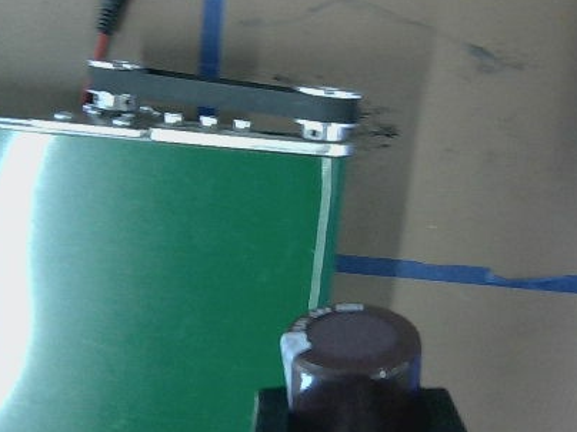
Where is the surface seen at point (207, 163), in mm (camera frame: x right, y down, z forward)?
(-32, -21, 261)

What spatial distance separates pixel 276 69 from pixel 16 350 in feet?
0.56

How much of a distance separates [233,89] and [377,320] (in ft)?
0.46

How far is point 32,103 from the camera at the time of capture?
0.33 metres

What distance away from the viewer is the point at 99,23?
31.9cm

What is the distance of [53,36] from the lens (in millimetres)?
323

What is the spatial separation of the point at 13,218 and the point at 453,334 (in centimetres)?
22.0

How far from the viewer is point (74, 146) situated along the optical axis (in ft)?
0.87

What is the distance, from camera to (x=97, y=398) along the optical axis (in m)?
0.29

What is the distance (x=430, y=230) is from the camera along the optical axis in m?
0.33

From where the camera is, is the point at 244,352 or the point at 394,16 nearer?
the point at 244,352

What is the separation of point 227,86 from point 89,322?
11.6cm

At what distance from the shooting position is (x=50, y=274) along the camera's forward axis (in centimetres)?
28.0

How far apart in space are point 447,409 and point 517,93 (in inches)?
8.20

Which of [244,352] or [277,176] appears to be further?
[244,352]

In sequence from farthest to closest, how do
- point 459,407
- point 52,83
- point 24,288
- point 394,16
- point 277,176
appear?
1. point 459,407
2. point 52,83
3. point 394,16
4. point 24,288
5. point 277,176

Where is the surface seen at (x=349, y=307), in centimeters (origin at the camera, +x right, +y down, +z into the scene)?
(1.5, 2.2, 16.3)

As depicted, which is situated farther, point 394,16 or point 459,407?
point 459,407

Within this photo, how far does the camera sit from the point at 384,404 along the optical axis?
140 mm

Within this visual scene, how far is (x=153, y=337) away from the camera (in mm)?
284

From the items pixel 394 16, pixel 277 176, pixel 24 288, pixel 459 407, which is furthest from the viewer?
pixel 459 407

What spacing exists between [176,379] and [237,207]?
0.271 ft

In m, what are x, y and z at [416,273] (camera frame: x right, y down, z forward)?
(0.066, 0.029, 0.339)
